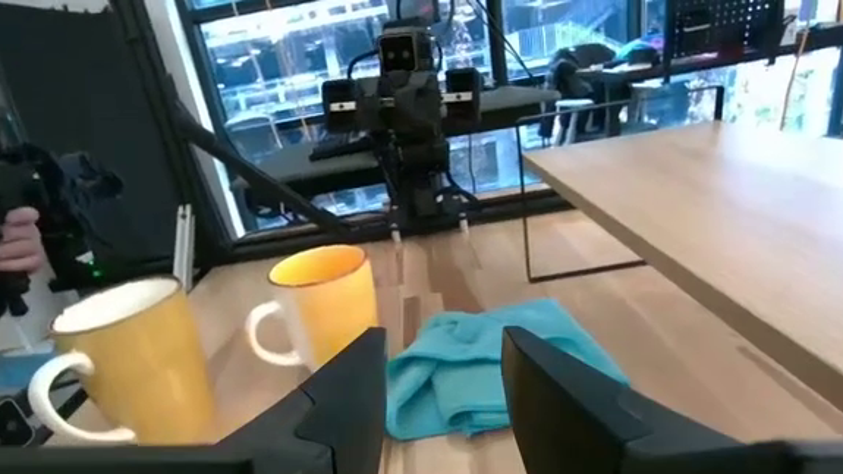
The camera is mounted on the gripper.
The forward distance from the fingertips along the approach axis to the orange mug at column 315, row 320 is 0.247 m.
The forward distance from the fingertips along the approach axis to the handle at column 75, row 360 is 0.182 m.
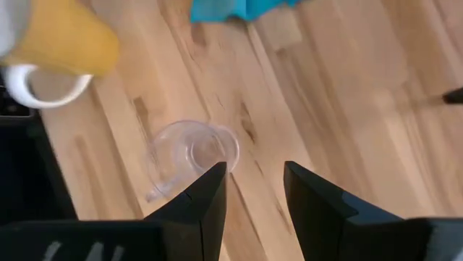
The forward distance from the fingertips along the approach axis to the orange mug at column 56, row 38 is 0.135 m.
The forward distance from the fingertips along the approach axis to the handle at column 17, row 72 is 0.118 m.
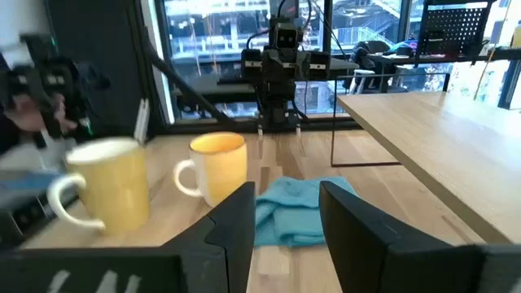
The forward distance from the fingertips along the approach axis to the handle at column 73, row 179 is 0.185 m.
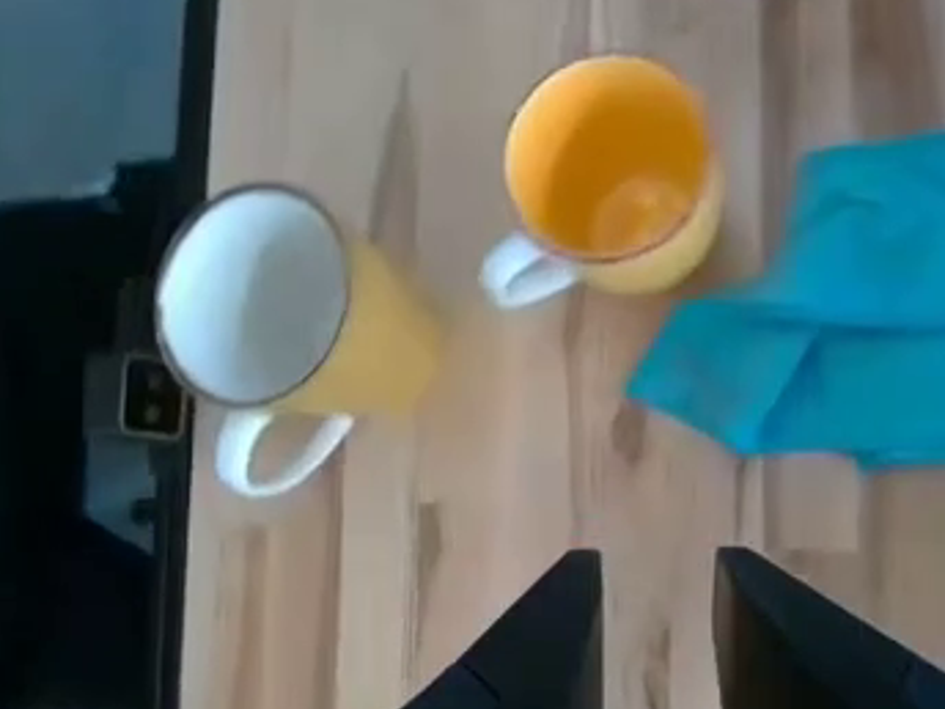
The forward distance from the fingertips along the approach axis to the orange mug at column 611, row 166 is 0.341 m.
